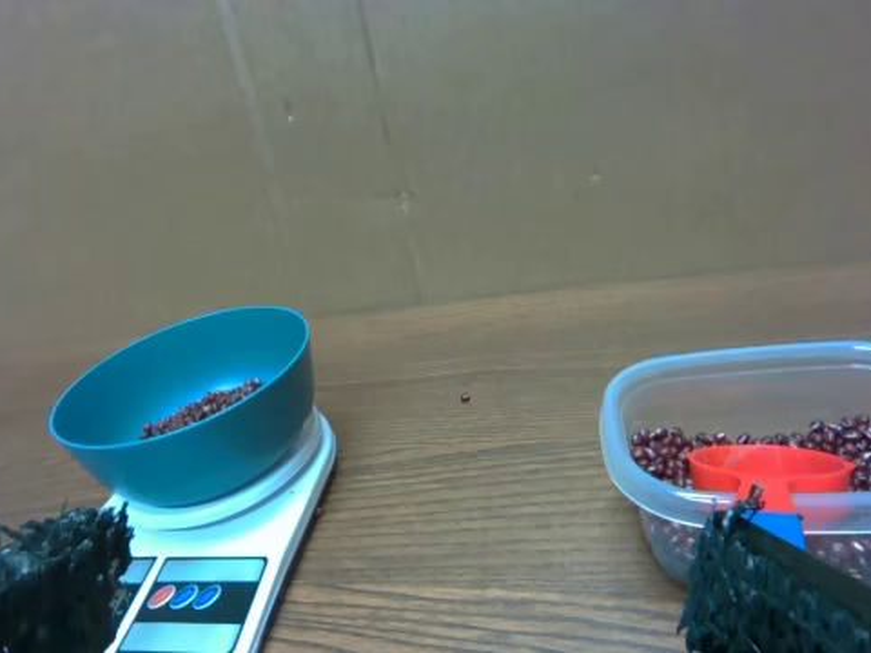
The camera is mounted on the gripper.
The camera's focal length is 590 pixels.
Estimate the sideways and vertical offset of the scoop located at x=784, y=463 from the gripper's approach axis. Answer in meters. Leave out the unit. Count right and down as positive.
(0.168, 0.097)
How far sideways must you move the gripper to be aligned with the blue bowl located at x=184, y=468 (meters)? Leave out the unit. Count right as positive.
-0.128
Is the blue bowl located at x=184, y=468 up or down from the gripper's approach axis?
down
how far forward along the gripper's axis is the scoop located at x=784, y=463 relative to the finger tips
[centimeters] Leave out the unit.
14.5
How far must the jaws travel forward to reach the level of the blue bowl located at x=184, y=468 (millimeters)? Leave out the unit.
188
